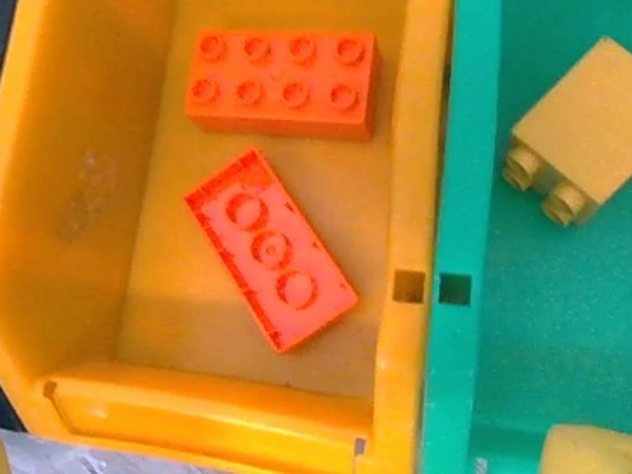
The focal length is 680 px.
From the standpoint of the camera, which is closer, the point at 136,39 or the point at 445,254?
the point at 445,254

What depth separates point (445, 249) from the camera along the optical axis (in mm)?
148

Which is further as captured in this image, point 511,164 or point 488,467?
point 511,164

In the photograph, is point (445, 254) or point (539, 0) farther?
point (539, 0)

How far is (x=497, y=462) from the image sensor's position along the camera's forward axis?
0.17 m

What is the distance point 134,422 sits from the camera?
0.20 metres

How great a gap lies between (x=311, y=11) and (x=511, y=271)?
0.12 m

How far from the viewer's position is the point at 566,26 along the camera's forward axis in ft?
0.74

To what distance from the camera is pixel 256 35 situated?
226 mm

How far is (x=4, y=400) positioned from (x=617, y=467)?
179 millimetres

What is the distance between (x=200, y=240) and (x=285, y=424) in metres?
0.08

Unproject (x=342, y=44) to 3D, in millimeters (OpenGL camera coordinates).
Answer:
(9, 63, -221)

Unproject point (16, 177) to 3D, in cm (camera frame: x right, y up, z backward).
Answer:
(-8.1, 1.6, -17.8)

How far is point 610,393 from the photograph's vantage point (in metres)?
0.21

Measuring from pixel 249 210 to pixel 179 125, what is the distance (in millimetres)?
49

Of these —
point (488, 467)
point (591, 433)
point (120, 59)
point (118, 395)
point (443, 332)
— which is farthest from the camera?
point (120, 59)

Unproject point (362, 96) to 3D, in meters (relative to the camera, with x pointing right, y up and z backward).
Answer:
(0.015, 0.045, -0.219)

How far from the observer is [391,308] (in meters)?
0.15

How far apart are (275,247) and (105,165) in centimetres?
6.3

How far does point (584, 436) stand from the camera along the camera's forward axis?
0.09 meters

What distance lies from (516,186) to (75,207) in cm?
13.8

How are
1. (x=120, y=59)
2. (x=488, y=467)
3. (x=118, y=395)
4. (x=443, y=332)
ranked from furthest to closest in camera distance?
(x=120, y=59) → (x=118, y=395) → (x=488, y=467) → (x=443, y=332)

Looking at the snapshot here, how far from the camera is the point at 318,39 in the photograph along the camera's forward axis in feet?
0.73
